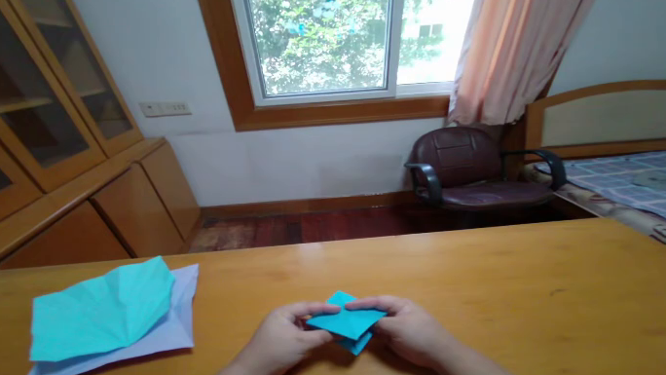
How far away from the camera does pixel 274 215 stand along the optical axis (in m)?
1.973

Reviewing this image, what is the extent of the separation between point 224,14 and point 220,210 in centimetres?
133.3

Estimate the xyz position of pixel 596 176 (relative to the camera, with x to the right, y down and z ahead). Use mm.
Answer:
(1255, -63, 1553)

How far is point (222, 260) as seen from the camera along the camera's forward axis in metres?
0.546

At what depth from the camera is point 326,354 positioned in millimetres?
360

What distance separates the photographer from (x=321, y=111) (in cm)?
169.0

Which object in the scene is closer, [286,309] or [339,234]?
[286,309]

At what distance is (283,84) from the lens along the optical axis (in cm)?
516.9

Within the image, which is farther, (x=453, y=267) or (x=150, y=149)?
(x=150, y=149)

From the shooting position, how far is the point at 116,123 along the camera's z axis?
162.8 centimetres

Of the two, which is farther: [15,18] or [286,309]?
[15,18]

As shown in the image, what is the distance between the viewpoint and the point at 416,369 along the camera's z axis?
0.345m

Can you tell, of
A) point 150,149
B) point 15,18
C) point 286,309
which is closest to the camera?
point 286,309

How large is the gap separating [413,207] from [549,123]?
91.3 cm

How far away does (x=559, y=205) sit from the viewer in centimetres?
156.8

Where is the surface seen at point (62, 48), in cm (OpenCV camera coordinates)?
(-115.5, -78.1, 131.8)

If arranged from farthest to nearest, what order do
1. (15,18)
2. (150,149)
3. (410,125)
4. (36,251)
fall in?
(410,125), (150,149), (15,18), (36,251)

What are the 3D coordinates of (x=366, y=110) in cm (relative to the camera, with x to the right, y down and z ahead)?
(17.1, -54.6, 174.2)

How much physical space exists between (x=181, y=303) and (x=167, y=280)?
76 millimetres

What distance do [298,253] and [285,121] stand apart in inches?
51.57

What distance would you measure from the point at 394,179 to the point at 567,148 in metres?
0.925

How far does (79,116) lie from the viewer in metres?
1.158

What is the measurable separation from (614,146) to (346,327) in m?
2.137
